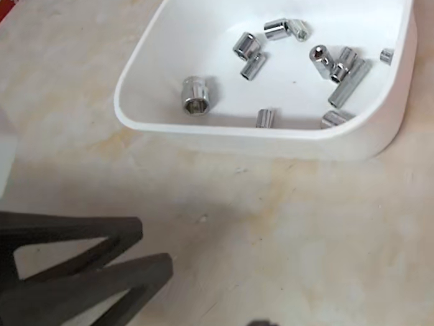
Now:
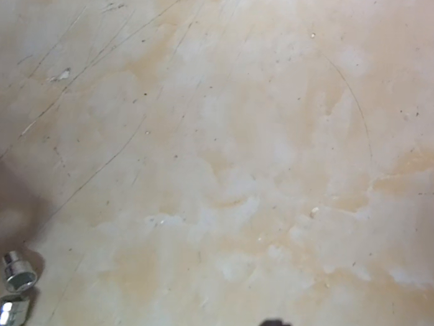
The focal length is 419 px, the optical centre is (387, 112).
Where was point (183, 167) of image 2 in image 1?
[286, 298]
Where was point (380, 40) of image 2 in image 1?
[426, 215]
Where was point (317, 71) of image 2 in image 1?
[382, 234]
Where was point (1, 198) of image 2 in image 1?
[154, 310]
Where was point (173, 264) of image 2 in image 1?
out of view
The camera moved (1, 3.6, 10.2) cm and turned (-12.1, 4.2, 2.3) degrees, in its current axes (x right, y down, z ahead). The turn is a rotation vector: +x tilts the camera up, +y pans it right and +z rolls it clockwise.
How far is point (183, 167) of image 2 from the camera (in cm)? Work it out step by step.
Match in image 1: (286, 298)
Lens distortion: small, but non-square pixels can throw off triangulation
Depth ≈ 20.4 cm
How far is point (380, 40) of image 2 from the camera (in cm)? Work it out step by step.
Match in image 1: (426, 215)
Lens distortion: small, but non-square pixels can throw off triangulation
Depth ≈ 20.3 cm
